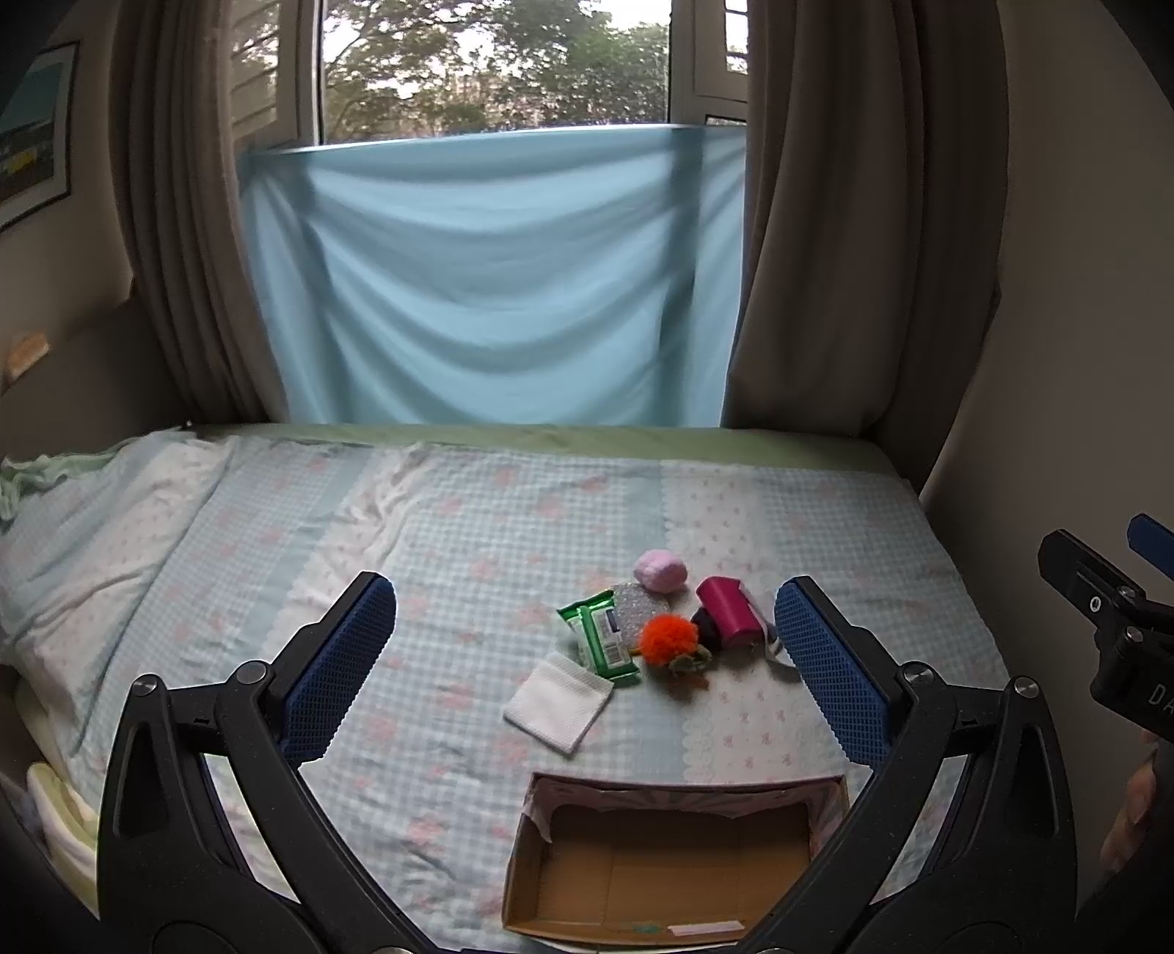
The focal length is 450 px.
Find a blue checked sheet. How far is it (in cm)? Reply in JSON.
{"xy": [246, 548], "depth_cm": 65.0}
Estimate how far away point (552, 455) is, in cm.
86.1
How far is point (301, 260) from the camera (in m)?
0.933
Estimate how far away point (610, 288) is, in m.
0.992
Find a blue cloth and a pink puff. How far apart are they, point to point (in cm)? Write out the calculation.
Blue cloth: pixel (536, 276), depth: about 97.8 cm
Pink puff: pixel (658, 571), depth: about 59.3 cm
Gap across the image: about 60.0 cm
Depth gap = 97.8 - 59.3 = 38.5 cm
Total distance = sqrt(gap across the image^2 + depth gap^2) = sqrt(60.0^2 + 38.5^2) = 71.3 cm
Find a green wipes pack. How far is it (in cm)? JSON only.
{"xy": [593, 621], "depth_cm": 54.2}
